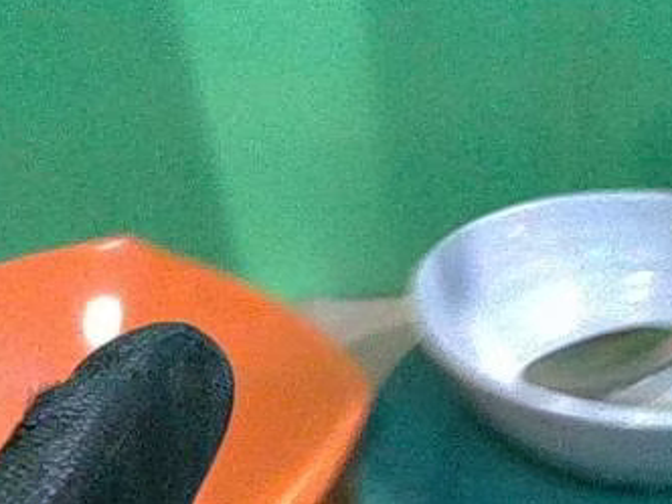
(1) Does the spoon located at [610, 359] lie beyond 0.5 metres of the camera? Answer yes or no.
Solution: no
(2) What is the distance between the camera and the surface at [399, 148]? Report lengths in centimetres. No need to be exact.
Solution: About 38 centimetres.
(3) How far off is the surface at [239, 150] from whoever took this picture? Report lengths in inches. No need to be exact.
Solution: 15 inches or so.
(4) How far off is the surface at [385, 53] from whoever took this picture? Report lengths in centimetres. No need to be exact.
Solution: About 36 centimetres.
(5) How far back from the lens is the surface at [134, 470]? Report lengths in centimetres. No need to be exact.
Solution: Estimated at 7 centimetres.
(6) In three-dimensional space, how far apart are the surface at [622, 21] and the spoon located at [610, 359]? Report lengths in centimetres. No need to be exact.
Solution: approx 14 centimetres
